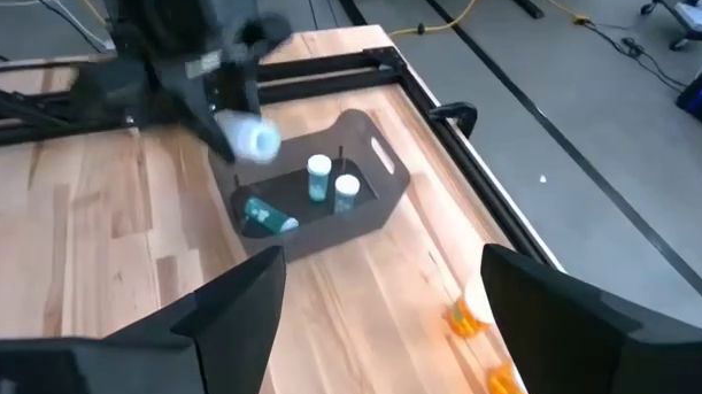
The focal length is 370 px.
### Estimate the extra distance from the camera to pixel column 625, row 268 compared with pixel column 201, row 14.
approx. 1.21 m

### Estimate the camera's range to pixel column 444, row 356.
approx. 0.37 m

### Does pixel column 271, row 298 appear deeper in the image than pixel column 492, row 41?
no

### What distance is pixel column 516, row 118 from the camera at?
approx. 1.94 m

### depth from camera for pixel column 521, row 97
approx. 2.07 m

